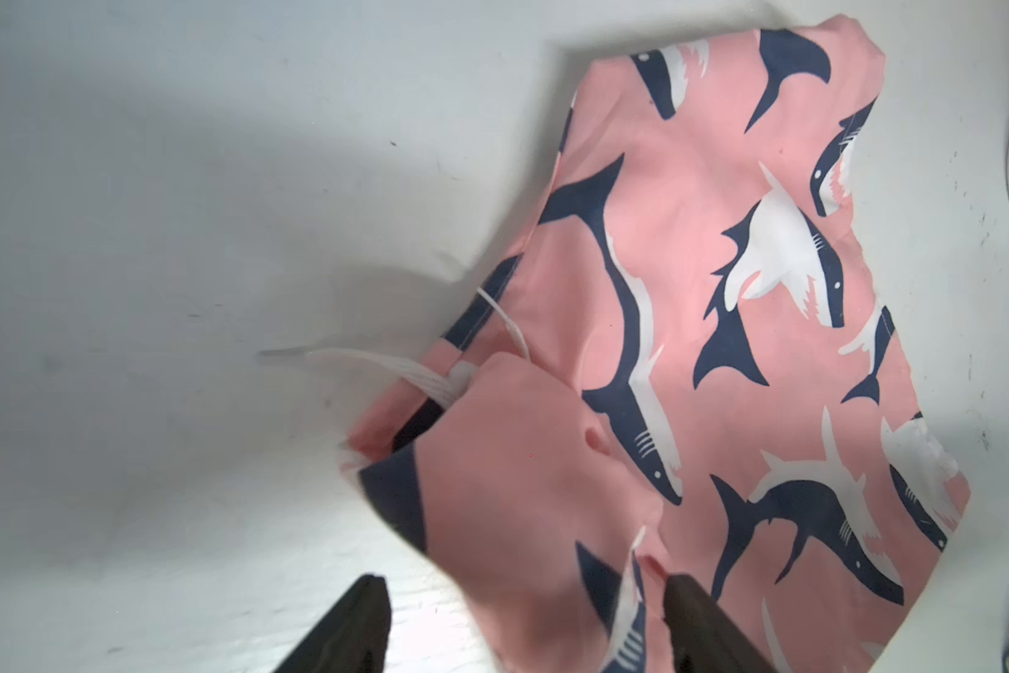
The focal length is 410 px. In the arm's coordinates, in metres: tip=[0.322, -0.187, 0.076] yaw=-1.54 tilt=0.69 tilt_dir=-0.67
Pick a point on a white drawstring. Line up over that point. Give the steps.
White drawstring: pixel (423, 381)
Spot straight below the gripper: (452, 513)
Offset right in the picture ≈ -0.013 m
Offset up in the picture ≈ 0.045 m
Picture right, in the arm's axes = (cos(yaw), sin(yaw)) = (cos(-1.54), sin(-1.54)) = (0.031, -1.000)
Picture up, in the arm's axes = (-sin(yaw), cos(yaw)) = (1.000, 0.031)
Move = offset right · picture right + offset up · picture up = -0.013 · (0.031, -1.000) + 0.045 · (1.000, 0.031) = (0.045, 0.014) m
Goal = tip + move = (0.322, -0.187) + (0.045, 0.014) = (0.367, -0.173) m
Length of the move = √(0.045² + 0.014²) = 0.047 m
Lined up to begin with (within 0.02 m)? 0.047 ≥ 0.02, so no
